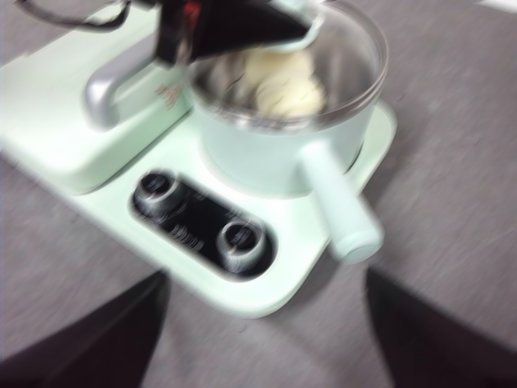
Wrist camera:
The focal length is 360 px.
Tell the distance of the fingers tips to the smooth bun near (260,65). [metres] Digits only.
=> 0.232
